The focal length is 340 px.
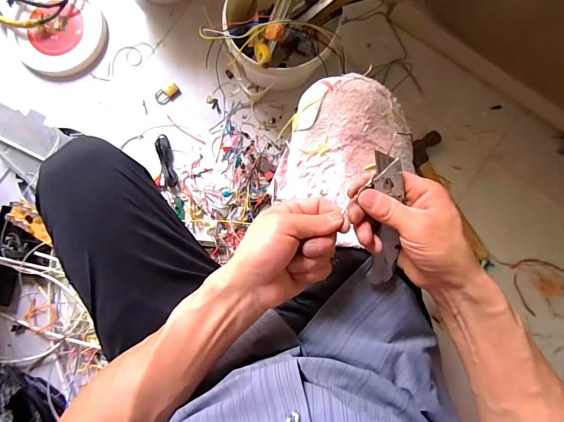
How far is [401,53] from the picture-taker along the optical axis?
2.671ft

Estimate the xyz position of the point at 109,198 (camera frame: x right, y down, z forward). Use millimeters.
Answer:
(-216, -17, 409)

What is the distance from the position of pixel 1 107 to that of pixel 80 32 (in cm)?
25.6

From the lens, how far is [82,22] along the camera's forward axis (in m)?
0.760

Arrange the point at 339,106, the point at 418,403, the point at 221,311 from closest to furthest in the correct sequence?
the point at 221,311, the point at 418,403, the point at 339,106

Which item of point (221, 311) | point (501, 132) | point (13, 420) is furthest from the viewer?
point (501, 132)

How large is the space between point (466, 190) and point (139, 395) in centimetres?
78.2

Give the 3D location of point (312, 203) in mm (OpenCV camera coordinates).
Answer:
(29, -9, 354)

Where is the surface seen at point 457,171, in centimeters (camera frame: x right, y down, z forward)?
(39.8, -9.5, 81.8)

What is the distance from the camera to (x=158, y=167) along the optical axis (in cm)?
77.2

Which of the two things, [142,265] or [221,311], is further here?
[142,265]

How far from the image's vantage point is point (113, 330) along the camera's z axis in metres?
0.394

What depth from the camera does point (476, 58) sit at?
80.4 cm

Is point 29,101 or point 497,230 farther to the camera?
point 497,230

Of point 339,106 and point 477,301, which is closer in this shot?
point 477,301

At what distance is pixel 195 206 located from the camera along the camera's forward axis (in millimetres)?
789

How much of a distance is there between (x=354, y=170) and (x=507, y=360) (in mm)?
222

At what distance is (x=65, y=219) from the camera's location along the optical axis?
15.69 inches

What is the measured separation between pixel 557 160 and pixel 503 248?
0.803 feet

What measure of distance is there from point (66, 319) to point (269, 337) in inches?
24.28

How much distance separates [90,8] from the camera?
755 mm

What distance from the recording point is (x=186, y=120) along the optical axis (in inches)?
31.08

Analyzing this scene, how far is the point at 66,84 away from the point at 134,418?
2.513 feet
